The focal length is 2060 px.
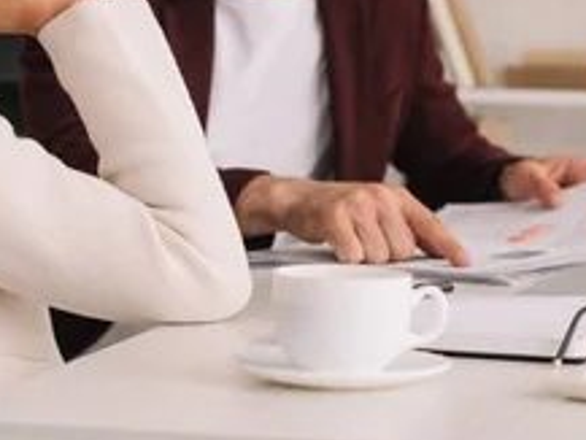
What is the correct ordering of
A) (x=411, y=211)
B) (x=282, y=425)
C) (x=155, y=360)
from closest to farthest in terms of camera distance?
(x=282, y=425) → (x=155, y=360) → (x=411, y=211)

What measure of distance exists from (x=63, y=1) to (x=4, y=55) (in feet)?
5.94

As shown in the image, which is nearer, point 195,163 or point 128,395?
point 128,395

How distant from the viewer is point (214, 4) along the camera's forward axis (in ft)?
8.12

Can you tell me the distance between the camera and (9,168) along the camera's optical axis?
125 centimetres

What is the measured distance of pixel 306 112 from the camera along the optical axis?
2.51 m

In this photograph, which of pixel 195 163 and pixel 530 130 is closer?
pixel 195 163

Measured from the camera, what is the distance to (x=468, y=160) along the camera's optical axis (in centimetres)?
245

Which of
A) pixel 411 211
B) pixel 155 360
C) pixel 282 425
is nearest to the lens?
pixel 282 425

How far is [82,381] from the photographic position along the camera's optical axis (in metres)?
1.20

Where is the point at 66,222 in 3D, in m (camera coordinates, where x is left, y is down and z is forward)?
(0.14, 0.00, 1.27)

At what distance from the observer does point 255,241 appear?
2.12 metres

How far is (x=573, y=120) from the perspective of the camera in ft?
12.6

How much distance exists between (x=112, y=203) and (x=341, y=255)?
499mm

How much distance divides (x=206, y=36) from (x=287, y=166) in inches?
7.4

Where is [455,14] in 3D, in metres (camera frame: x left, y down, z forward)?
(-0.28, -0.35, 3.54)

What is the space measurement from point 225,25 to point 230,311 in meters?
1.14

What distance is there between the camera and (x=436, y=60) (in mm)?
2635

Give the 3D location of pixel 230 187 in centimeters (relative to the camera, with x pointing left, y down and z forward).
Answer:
(6, -3, 202)

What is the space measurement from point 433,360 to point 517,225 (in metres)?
0.75

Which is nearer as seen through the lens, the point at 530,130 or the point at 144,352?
the point at 144,352

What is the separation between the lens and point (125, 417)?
1.08 meters

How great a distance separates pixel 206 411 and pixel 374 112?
142 cm
